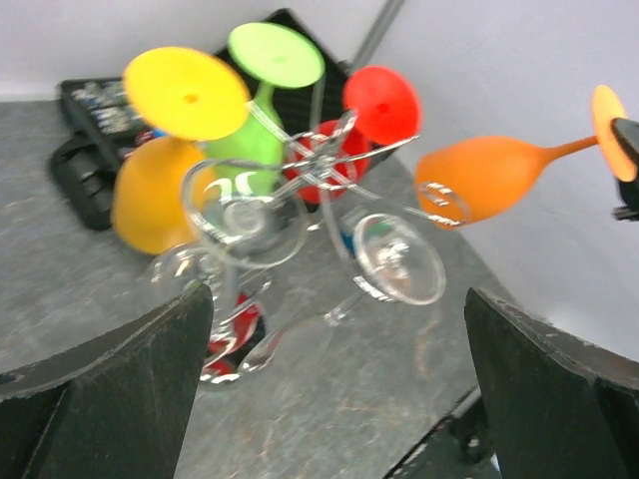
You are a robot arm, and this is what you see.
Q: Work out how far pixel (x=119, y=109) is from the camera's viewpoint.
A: It's roughly 62.4 cm from the lens.
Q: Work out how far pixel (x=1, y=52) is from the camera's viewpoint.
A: It's roughly 60.4 cm from the lens.
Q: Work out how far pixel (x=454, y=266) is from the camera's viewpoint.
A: It's roughly 85.5 cm from the lens.
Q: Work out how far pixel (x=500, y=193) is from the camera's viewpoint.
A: It's roughly 36.8 cm from the lens.
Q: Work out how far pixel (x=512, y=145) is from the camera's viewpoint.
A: It's roughly 37.0 cm from the lens.
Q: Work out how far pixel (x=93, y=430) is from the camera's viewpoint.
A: It's roughly 7.9 cm from the lens.
